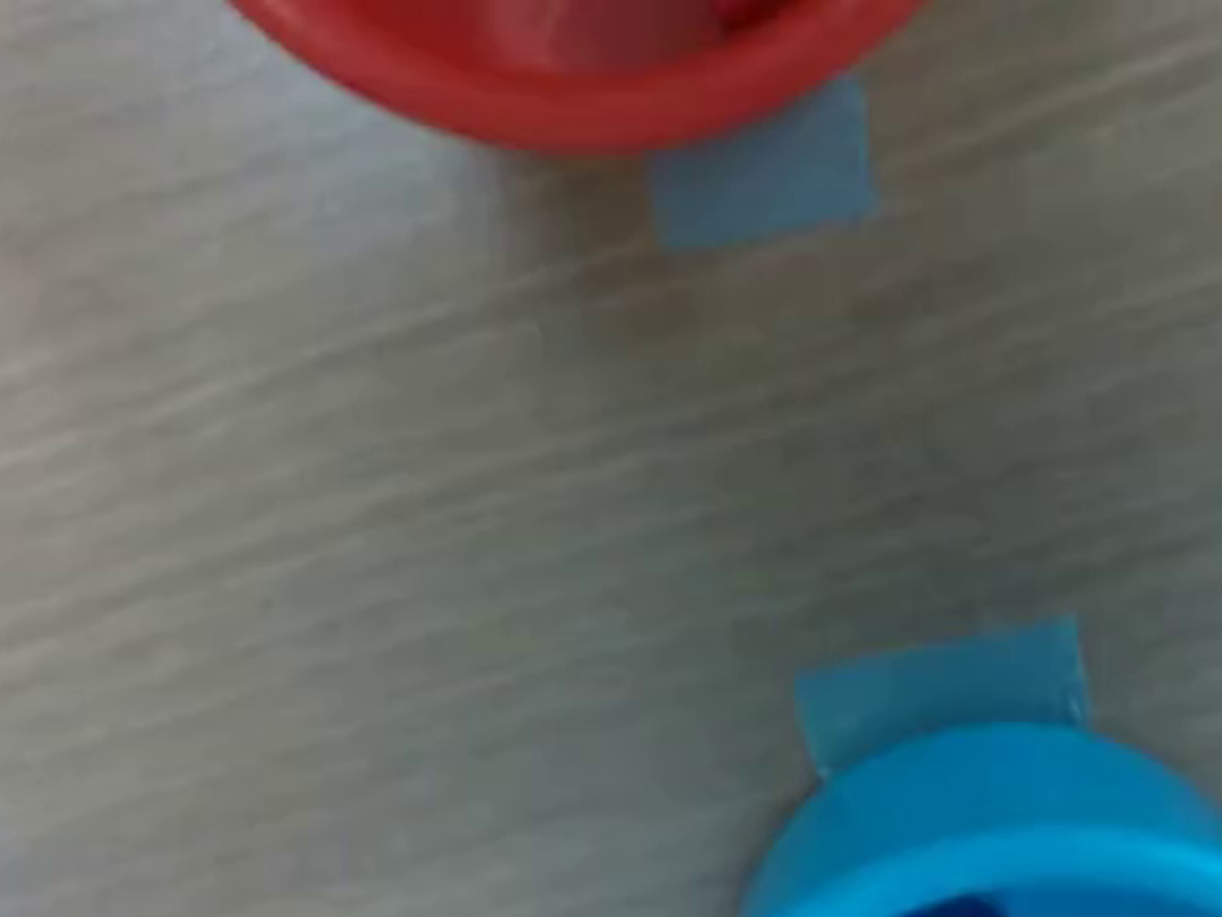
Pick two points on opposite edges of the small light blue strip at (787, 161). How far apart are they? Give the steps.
Physical span ≈ 3.1 cm
Edge pixels: (652, 191), (866, 145)
Span in the image = √((866 - 652)² + (191 - 145)²) = 219 px
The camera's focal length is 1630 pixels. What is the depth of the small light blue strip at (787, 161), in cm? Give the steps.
Depth = focal length · physical span / span in the image = 1630 · 3.1 / 219 = 23.1 cm
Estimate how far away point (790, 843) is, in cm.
22.9
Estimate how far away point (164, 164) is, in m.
0.24
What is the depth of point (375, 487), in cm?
24.7
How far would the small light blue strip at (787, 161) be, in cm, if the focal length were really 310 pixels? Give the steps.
Depth = focal length · physical span / span in the image = 310 · 3.1 / 219 = 4.4 cm
